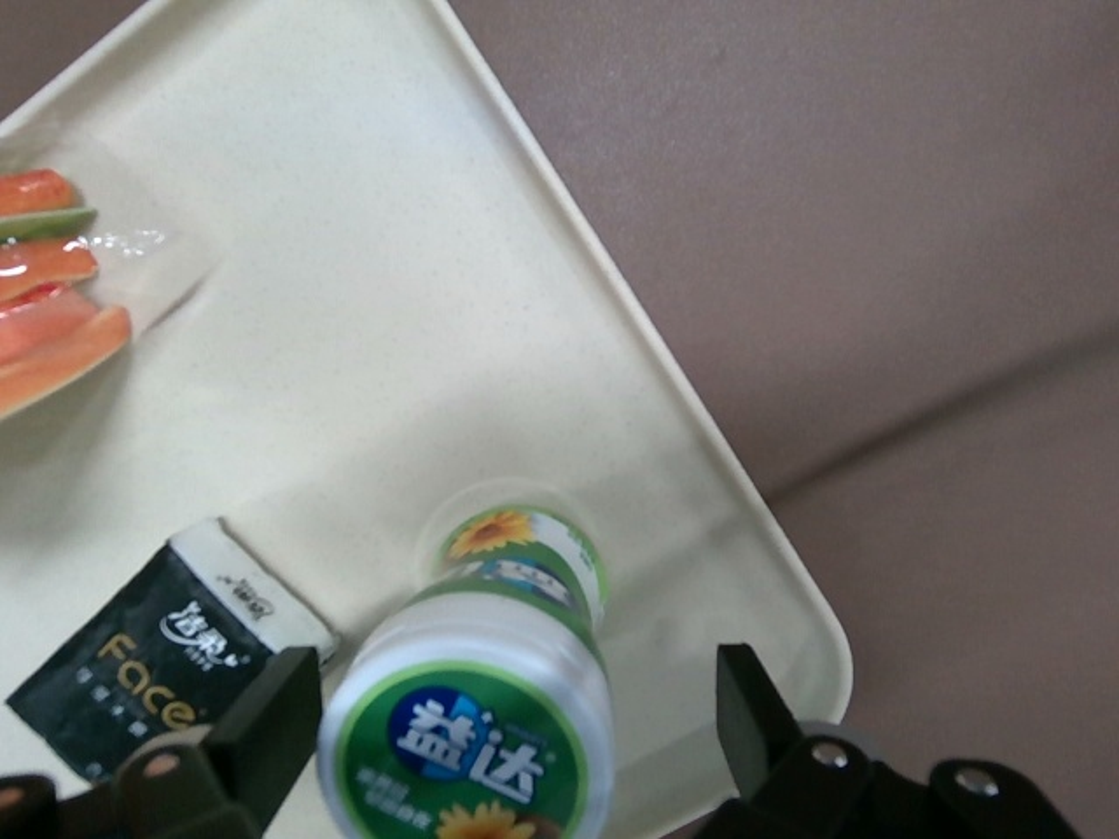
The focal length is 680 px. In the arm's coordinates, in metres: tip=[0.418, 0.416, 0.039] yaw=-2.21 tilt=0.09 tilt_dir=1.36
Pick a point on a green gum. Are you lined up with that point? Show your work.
Green gum: at (472, 734)
Where the gripper would land: (524, 652)
Offset right in the image ≈ -0.002 m
Offset up in the image ≈ 0.007 m, ignoring height (the point only appears below the landing spot because of the viewpoint)
Image right, in the arm's axes = (cos(yaw), sin(yaw)) = (cos(-2.21), sin(-2.21)) = (-0.597, -0.803)
Image up, in the arm's axes = (-sin(yaw), cos(yaw)) = (0.803, -0.597)
Move = offset right × image right + offset up × image up = -0.002 × (-0.597, -0.803) + 0.007 × (0.803, -0.597) = (0.007, -0.003) m
Target = tip + move = (0.418, 0.416) + (0.007, -0.003) = (0.425, 0.413) m
Distance to move = √(0.007² + (-0.003)²) = 0.008 m
Lined up (within 0.02 m)? 0.008 < 0.02, so yes
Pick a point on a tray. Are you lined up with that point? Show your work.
Tray: at (352, 348)
Where the gripper would land: (524, 652)
Offset right in the image ≈ -0.052 m
Offset up in the image ≈ 0.068 m
Image right, in the arm's axes = (cos(yaw), sin(yaw)) = (cos(-2.21), sin(-2.21)) = (-0.597, -0.803)
Image up, in the arm's axes = (-sin(yaw), cos(yaw)) = (0.803, -0.597)
Move = offset right × image right + offset up × image up = -0.052 × (-0.597, -0.803) + 0.068 × (0.803, -0.597) = (0.086, 0.001) m
Target = tip + move = (0.418, 0.416) + (0.086, 0.001) = (0.504, 0.417) m
Distance to move = √(0.086² + 0.001²) = 0.086 m
Lined up (within 0.02 m)? 0.086 ≥ 0.02, so no
